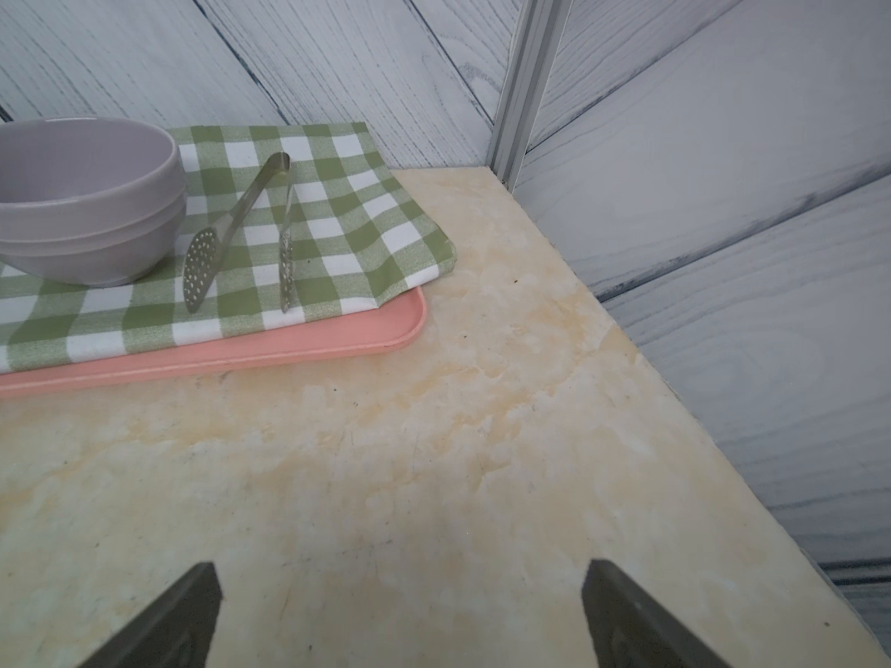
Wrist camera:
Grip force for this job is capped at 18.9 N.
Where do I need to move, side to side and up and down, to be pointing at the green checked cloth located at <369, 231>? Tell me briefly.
29 millimetres left and 37 millimetres up in the tool frame.
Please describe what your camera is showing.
A bowl and a metal utensil with perforated ends rest on a green and white checked cloth over a pink tray, on a beige marbled surface beside pale wood-look panels.
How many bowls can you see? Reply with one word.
One
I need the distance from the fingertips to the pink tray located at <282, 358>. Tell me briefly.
Something like 137 millimetres.
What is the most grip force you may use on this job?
I may use at most 18.9 N of grip force.
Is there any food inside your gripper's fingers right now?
No, nothing is there.
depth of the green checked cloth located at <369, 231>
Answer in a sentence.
I'd say 275 millimetres.
